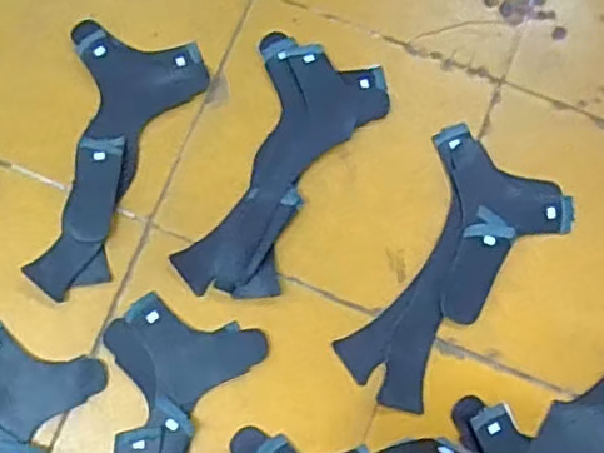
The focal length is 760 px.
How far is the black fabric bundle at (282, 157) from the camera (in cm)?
55.5
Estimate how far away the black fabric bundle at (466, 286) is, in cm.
54.5
